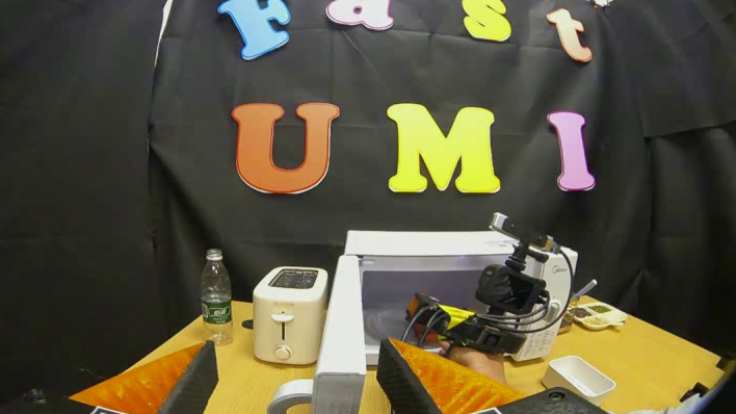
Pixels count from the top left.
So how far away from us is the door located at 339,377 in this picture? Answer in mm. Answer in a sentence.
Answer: The z-distance from the camera to the door located at 339,377 is 160mm.
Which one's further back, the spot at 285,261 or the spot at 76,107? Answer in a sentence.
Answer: Between the spot at 76,107 and the spot at 285,261, the one that lies farther from the camera is the spot at 285,261.
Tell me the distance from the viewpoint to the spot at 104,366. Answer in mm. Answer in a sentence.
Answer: Relative to the camera, the spot at 104,366 sits at a depth of 607mm.
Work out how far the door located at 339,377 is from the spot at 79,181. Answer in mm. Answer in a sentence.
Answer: The actual distance between the door located at 339,377 and the spot at 79,181 is close to 833mm.
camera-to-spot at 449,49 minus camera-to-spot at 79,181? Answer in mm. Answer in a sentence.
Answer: The front-to-back separation from the spot at 79,181 back to the spot at 449,49 is 398mm.
